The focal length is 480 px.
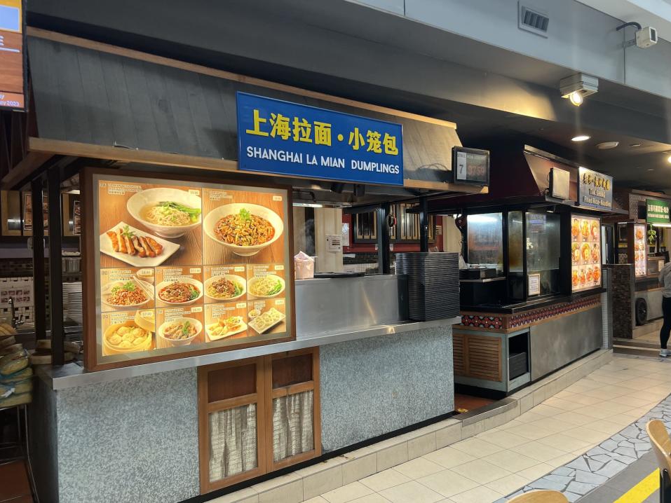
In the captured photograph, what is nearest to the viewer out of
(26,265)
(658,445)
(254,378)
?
(658,445)

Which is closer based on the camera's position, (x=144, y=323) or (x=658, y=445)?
(x=658, y=445)

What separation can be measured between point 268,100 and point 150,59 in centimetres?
79

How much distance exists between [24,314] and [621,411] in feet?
25.3

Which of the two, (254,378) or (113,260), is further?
(254,378)

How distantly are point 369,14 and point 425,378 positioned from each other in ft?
10.9

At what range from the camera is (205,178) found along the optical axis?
131 inches

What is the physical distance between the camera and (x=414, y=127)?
15.3 feet

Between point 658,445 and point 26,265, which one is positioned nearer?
point 658,445

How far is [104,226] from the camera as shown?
291cm

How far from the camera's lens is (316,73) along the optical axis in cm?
387

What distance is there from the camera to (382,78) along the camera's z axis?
419 centimetres

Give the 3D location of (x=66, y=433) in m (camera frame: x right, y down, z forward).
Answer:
(-1.57, 1.07, 2.82)

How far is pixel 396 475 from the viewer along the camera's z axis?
13.5ft

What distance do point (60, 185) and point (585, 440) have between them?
521 centimetres

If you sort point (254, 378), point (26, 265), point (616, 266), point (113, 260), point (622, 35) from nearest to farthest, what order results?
point (113, 260), point (254, 378), point (622, 35), point (26, 265), point (616, 266)

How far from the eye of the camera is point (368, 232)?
935cm

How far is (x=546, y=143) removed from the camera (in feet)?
23.1

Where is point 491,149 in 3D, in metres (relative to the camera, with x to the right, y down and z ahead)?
(2.20, -1.44, 6.80)

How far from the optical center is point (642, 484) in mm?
3777

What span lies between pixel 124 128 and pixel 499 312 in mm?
4672

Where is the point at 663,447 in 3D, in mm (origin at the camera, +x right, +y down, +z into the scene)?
(1558, 930, 2284)

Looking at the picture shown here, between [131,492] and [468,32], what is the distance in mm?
4265
